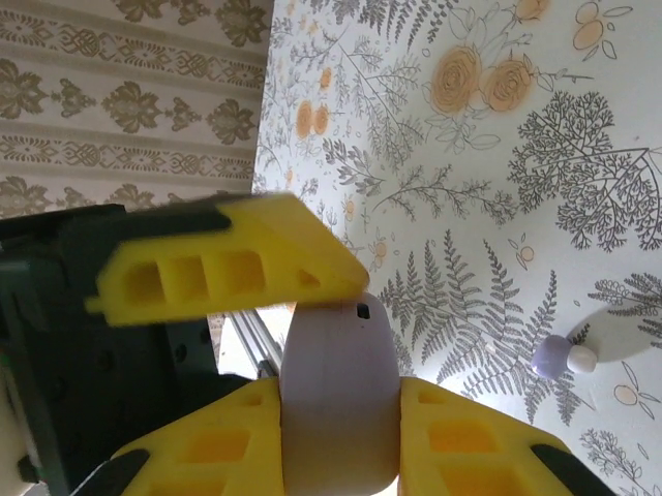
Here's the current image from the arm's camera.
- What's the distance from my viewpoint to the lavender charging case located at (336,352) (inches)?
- around 3.4 in
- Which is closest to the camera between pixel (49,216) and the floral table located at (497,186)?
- pixel (49,216)
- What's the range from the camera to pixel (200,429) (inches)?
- around 2.7 in
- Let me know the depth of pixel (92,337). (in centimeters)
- around 11.3 cm
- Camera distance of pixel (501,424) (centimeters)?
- around 6.9 cm
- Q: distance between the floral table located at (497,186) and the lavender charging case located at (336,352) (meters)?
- around 0.171 m
